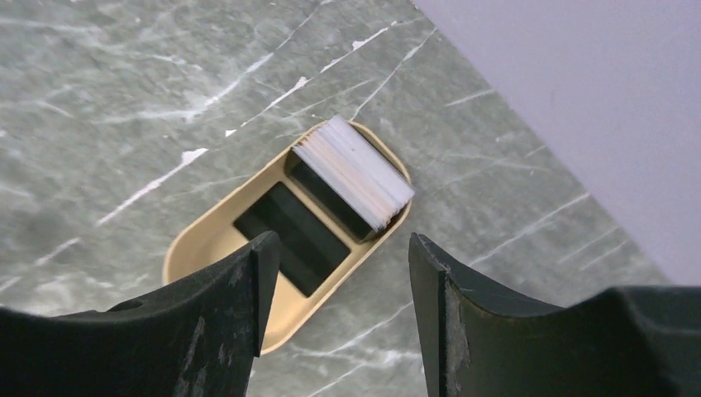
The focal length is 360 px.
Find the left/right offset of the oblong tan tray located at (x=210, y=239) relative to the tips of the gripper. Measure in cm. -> left: 10.9
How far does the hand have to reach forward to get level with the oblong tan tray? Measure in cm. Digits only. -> 7.2
